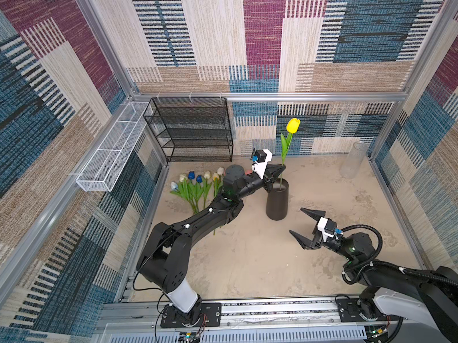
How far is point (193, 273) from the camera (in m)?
0.83
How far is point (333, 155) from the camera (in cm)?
128.1
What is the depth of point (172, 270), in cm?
45.2
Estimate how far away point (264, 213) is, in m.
1.00
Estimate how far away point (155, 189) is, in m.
1.16
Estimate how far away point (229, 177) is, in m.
0.63
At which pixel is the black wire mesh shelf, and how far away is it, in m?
(187, 132), 1.139 m
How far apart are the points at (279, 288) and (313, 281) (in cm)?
13.3
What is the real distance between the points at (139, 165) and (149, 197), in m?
0.18
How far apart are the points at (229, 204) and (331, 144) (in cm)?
82.0
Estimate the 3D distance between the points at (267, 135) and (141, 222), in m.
0.76
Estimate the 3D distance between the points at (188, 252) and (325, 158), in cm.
97.1
